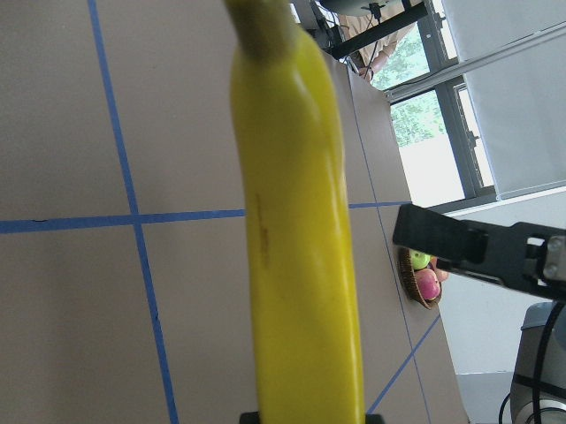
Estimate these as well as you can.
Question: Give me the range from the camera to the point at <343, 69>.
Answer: About 111.6 centimetres.

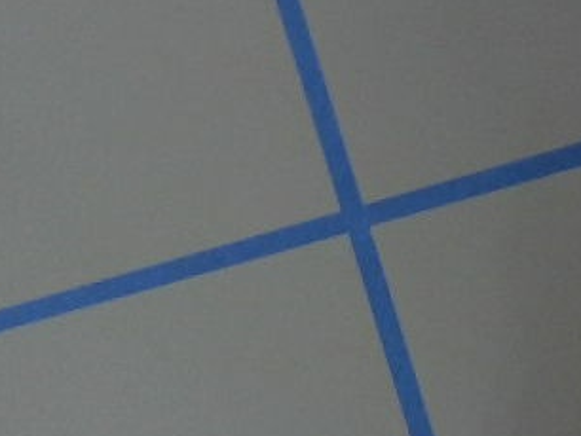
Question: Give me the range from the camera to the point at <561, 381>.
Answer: About 37.6 centimetres.

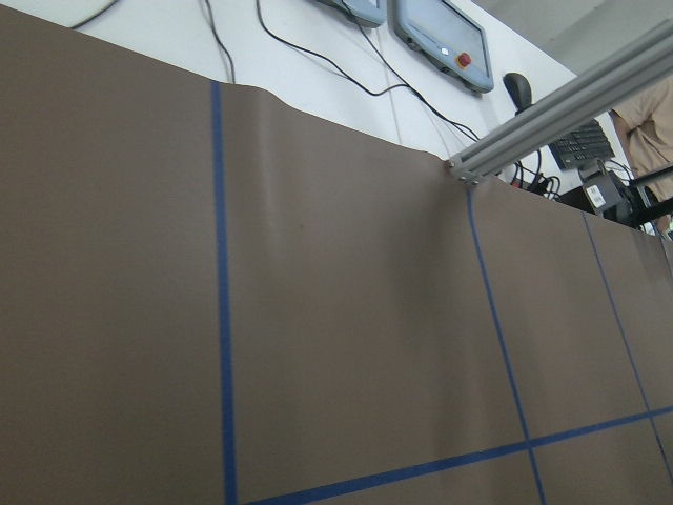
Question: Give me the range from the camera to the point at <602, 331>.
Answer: About 84.1 centimetres.

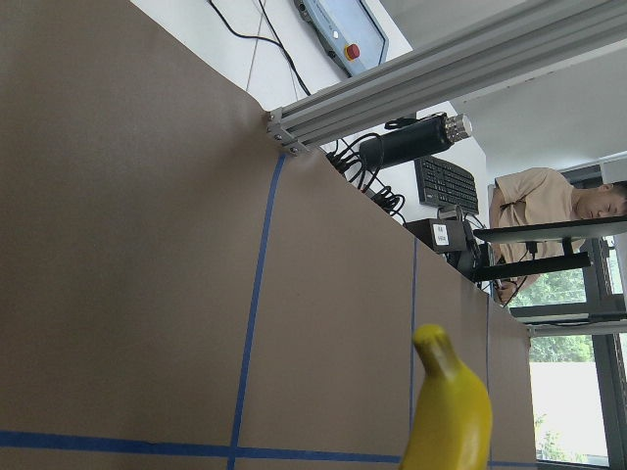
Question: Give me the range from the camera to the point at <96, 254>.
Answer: About 38.2 centimetres.

